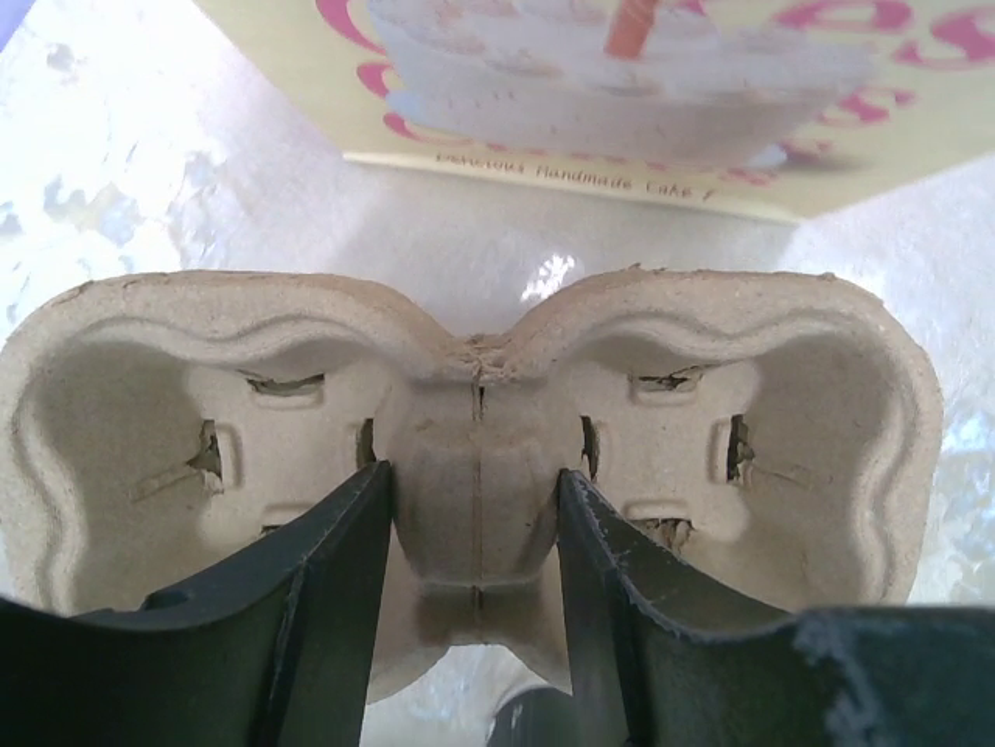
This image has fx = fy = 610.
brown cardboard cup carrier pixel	(467,420)
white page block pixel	no white page block in this image
